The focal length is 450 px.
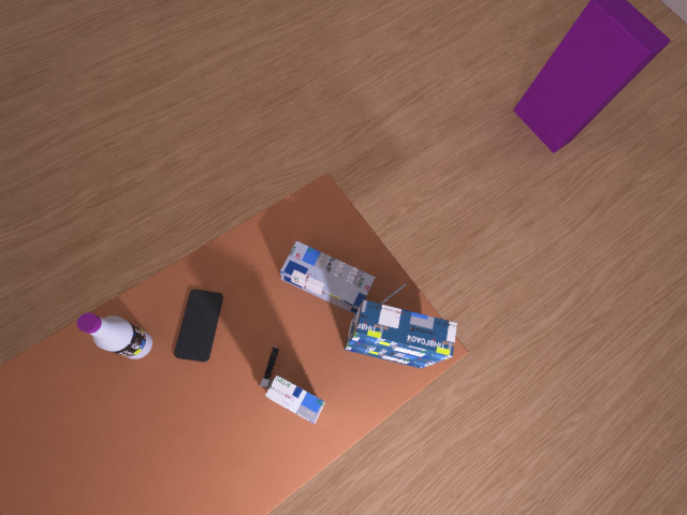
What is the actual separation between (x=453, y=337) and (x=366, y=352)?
21.3cm

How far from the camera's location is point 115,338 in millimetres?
763

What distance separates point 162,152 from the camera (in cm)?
189.0

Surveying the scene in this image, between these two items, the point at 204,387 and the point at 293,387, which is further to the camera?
the point at 204,387

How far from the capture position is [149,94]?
77.93 inches

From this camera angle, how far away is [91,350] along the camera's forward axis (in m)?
0.902

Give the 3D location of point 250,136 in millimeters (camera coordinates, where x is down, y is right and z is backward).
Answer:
(-531, -408, -1958)

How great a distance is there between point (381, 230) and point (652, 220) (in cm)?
124.4

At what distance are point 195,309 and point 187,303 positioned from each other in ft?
0.078

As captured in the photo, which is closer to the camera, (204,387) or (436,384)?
(204,387)

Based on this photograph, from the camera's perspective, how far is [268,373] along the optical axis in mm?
901

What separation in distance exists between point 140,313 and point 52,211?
3.722ft

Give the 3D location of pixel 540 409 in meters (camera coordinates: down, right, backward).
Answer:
(0.574, 0.744, -1.683)

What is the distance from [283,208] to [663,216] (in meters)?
1.875

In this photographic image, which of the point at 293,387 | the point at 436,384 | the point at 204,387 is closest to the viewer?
the point at 293,387

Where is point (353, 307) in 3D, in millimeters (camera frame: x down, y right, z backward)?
(105, 21, -933)

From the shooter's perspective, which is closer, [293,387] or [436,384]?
[293,387]

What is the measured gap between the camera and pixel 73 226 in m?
1.745

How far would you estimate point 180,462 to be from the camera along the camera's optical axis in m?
0.850

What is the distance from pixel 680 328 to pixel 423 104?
1.463m

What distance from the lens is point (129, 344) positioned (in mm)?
808

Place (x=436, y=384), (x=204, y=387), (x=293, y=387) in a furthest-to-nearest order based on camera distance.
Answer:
(x=436, y=384)
(x=204, y=387)
(x=293, y=387)

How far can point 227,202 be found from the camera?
1.843 meters
